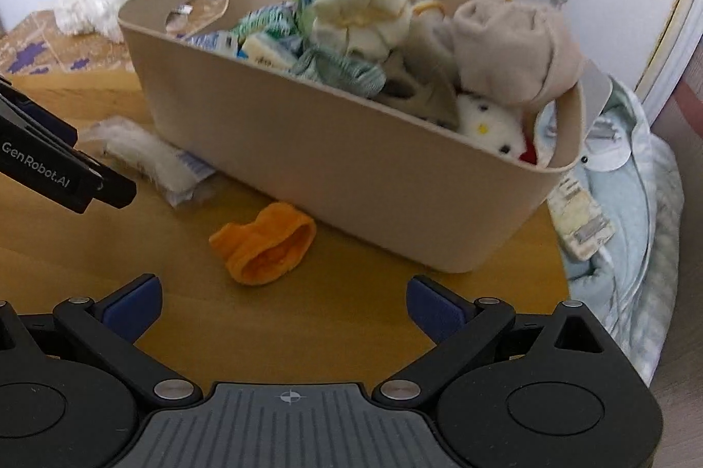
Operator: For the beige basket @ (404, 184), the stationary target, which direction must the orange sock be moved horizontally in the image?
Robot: right
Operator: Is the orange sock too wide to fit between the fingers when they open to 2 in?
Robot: Nope.
